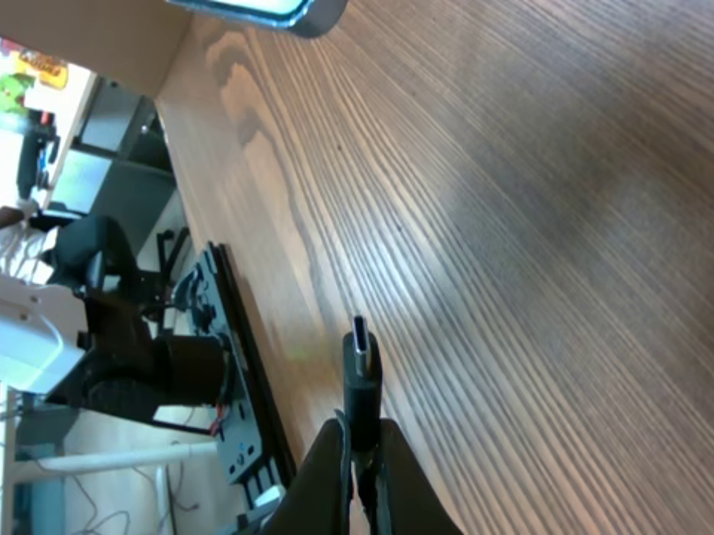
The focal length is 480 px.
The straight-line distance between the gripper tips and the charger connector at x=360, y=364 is 1.7 centimetres.
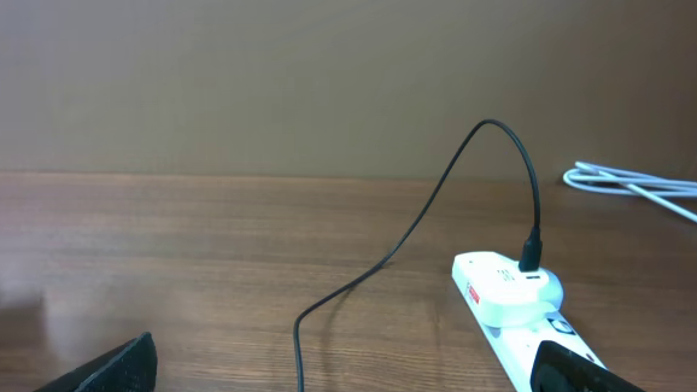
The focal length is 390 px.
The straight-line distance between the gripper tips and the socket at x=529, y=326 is 25.0 centimetres.
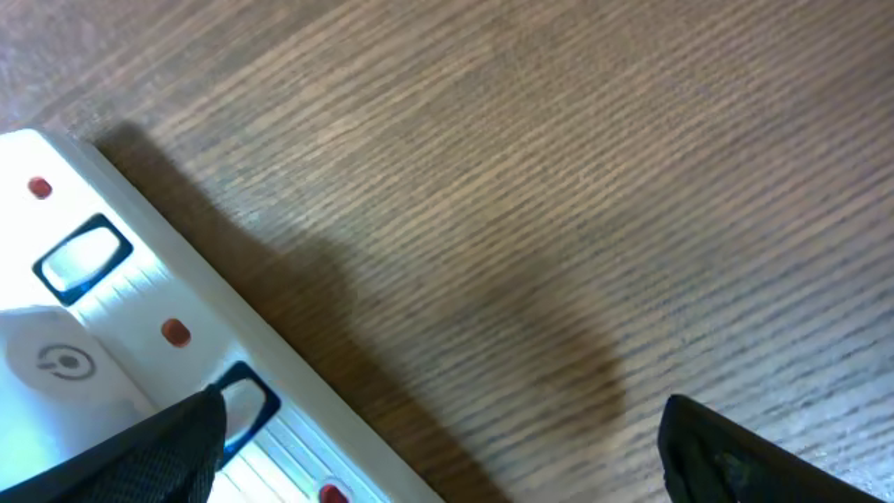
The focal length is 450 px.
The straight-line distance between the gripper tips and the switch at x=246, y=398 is 4.6 centimetres.
